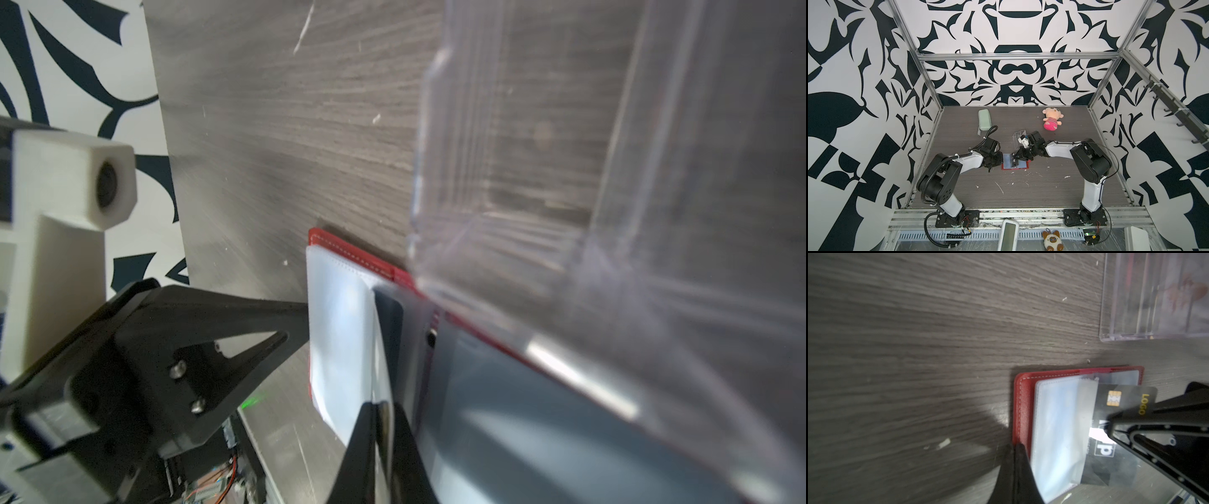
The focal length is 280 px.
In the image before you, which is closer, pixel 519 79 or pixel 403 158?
pixel 519 79

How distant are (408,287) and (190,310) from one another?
0.335 feet

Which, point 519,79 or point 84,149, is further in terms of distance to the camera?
point 84,149

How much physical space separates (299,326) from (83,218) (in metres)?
0.09

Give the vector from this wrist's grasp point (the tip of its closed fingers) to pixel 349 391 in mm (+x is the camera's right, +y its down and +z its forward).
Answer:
(-17, 13, 45)

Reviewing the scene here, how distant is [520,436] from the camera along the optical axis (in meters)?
0.08

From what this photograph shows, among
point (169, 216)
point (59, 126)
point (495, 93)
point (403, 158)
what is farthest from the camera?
point (169, 216)

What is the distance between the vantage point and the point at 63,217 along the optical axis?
0.10 m

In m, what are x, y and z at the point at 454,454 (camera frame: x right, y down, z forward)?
(0.024, 0.065, 0.097)

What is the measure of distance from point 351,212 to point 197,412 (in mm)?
119

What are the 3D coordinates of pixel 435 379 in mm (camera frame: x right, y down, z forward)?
(17, 41, 99)

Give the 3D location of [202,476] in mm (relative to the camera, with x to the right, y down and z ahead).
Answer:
(-228, 259, 350)

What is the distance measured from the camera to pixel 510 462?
0.08 meters

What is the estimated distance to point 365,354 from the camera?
0.409 ft

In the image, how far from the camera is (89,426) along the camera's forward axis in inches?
3.89

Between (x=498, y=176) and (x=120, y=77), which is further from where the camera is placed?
(x=120, y=77)

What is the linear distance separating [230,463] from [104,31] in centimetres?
60.1

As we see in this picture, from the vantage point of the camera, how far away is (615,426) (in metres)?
0.06

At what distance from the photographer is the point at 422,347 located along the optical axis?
0.10 meters

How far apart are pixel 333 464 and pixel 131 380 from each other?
125 millimetres

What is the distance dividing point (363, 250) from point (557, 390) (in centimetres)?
7.9

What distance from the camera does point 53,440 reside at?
0.318 ft

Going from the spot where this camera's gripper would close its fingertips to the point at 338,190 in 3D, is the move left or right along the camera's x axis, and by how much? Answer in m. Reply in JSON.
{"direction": "left", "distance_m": 0.020}

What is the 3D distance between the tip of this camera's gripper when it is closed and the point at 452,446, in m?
0.03

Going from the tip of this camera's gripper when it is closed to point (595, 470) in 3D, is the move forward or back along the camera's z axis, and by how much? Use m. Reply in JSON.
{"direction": "back", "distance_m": 0.028}

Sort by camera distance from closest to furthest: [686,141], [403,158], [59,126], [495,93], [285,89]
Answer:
[686,141], [495,93], [403,158], [285,89], [59,126]

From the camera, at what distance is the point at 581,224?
6.1 cm
